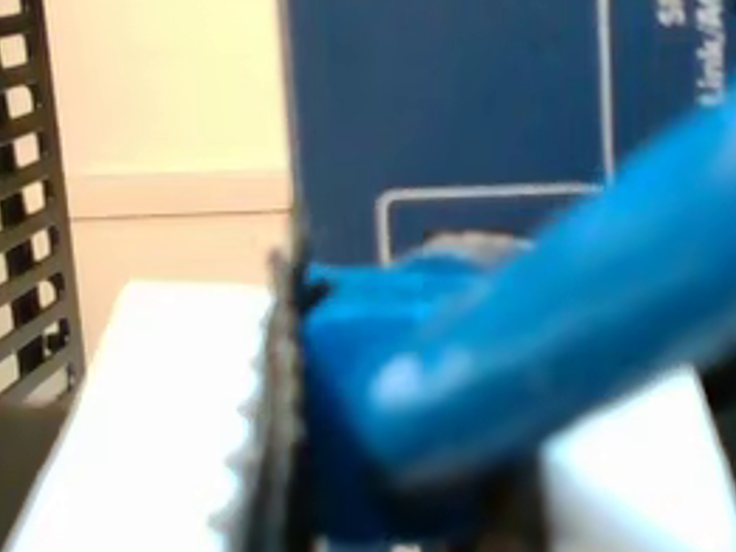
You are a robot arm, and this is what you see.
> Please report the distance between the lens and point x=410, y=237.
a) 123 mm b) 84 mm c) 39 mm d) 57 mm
a
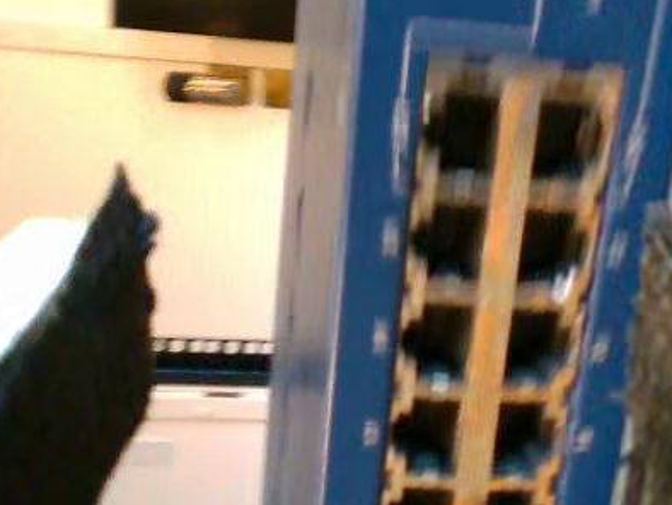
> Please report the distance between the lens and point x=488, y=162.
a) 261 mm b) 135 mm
b
